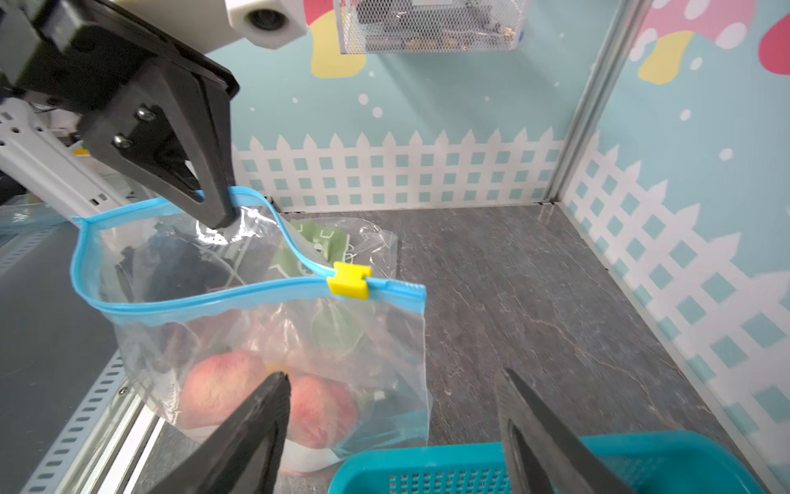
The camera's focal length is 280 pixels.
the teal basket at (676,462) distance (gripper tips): 0.332 m
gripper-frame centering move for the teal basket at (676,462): 0.259 m right and 0.193 m down
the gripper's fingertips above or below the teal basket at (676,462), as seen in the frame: above
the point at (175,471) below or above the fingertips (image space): below
